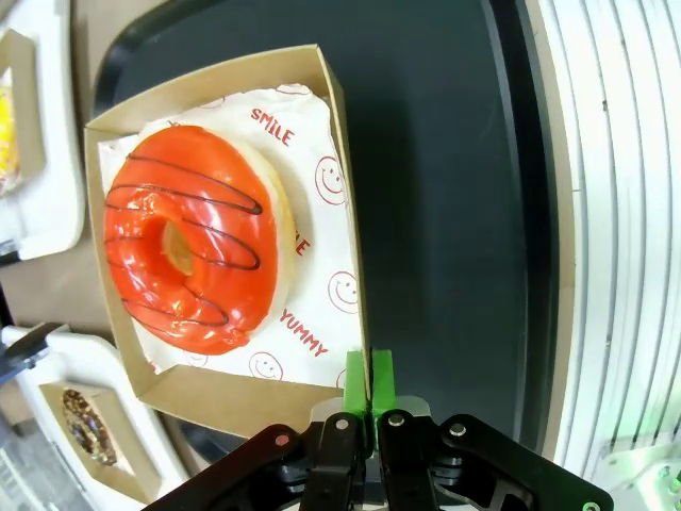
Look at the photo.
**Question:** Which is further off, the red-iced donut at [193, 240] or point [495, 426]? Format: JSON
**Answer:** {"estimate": "point [495, 426]"}

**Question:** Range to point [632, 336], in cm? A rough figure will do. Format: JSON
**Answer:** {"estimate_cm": 30}

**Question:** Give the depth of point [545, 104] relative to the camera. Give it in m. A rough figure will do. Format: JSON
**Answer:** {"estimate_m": 0.14}

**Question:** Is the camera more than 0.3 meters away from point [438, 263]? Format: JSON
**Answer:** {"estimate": false}

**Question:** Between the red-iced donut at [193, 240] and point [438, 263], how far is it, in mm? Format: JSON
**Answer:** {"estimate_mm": 119}

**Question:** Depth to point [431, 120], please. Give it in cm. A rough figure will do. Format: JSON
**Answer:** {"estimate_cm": 17}

